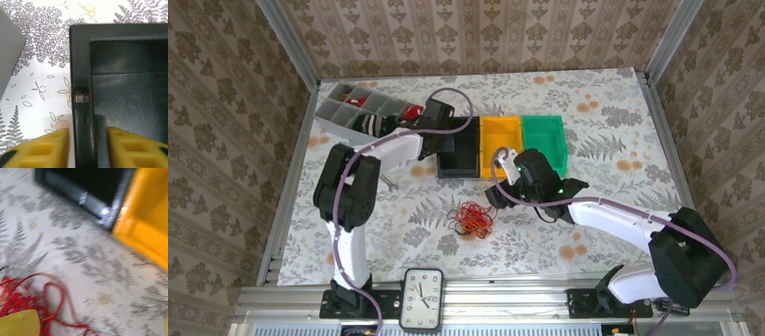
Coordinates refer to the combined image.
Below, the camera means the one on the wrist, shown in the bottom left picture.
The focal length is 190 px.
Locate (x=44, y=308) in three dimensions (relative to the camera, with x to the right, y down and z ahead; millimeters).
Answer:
(-41, 60, 203)

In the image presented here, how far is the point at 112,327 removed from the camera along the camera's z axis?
18.3 cm

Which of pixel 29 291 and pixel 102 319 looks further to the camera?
pixel 29 291

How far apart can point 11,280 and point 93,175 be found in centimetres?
16.5

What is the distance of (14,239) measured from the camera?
9.52 inches

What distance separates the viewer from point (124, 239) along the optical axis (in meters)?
0.18

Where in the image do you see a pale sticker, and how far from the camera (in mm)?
(83, 198), 193 mm

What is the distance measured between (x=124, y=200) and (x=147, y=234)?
0.04 m

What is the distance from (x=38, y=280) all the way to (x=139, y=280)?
0.369 ft

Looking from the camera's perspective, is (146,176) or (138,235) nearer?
(146,176)

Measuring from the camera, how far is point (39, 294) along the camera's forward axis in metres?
0.21

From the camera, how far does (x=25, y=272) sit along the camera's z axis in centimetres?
22.4

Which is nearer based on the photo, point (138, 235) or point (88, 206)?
point (138, 235)

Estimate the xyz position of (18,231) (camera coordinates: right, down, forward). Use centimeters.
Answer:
(-8.2, -2.6, 24.4)

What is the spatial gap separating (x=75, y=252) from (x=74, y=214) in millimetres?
49

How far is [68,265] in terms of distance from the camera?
0.21 meters

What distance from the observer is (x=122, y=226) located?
0.17 metres

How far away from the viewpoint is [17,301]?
206 millimetres
